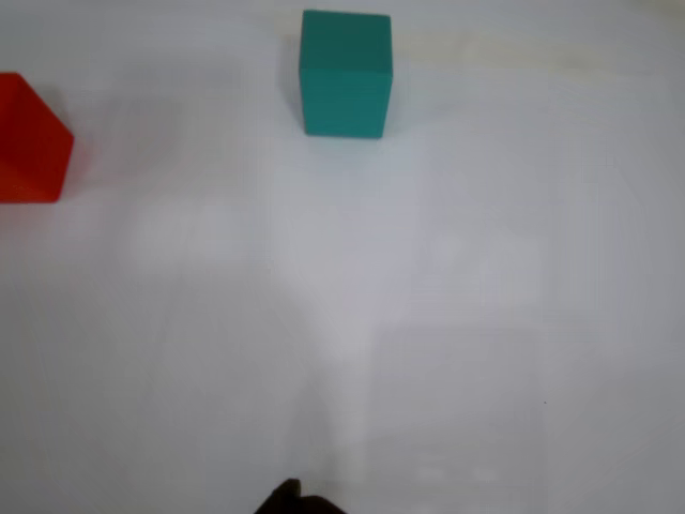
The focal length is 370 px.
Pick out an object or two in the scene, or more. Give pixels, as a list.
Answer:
- red cube [33,144]
- blue cube [346,74]

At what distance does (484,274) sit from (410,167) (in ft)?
0.20

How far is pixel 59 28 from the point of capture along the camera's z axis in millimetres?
195

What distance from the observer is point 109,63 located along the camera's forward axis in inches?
7.44

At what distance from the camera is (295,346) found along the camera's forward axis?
0.504 ft

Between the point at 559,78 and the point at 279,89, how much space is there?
14.3 centimetres

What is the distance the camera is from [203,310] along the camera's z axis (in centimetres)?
15.7

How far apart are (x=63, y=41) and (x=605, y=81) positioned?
0.28m

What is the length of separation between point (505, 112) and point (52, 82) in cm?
22.7

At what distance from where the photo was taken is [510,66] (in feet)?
0.63

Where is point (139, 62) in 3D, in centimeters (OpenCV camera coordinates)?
(-8.8, -11.1, 18.9)

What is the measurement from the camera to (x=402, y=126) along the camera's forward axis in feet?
0.60

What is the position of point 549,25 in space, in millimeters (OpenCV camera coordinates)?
(128, -139, 199)

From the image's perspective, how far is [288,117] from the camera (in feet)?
0.60

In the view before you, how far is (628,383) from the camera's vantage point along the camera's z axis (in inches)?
5.98
